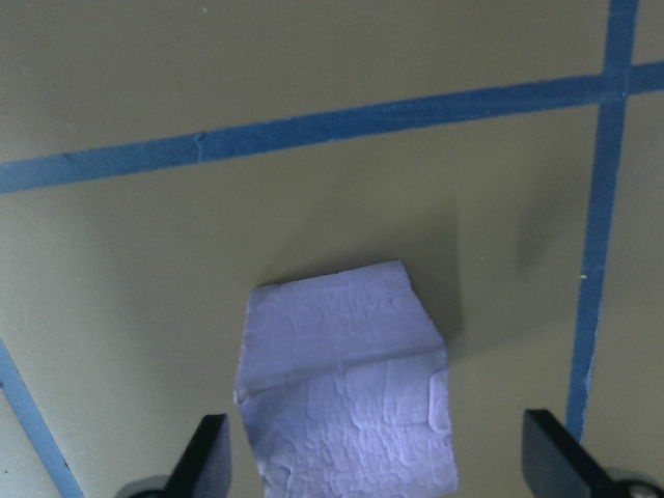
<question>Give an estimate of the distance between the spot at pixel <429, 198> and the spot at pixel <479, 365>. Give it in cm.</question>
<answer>8.3</answer>
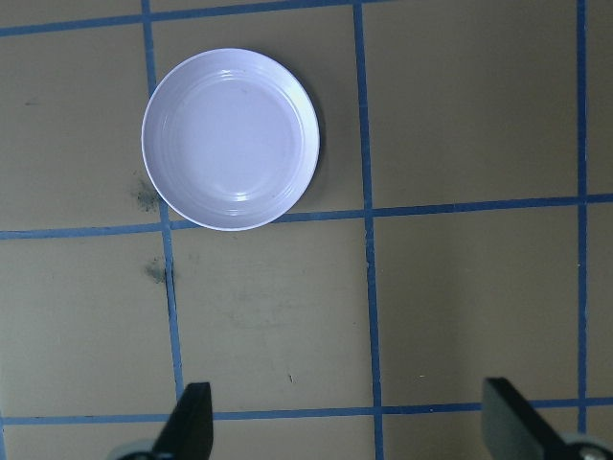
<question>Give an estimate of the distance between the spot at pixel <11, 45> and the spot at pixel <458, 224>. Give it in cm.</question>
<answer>56.2</answer>
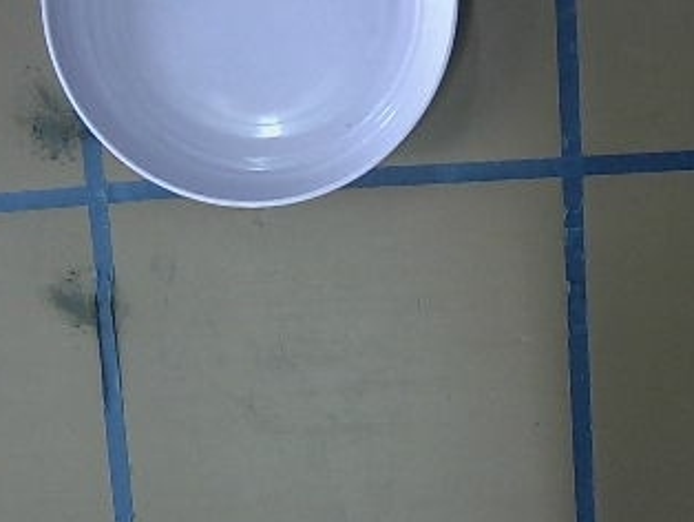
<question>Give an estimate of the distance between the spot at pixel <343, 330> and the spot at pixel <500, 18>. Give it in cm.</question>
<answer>17.4</answer>
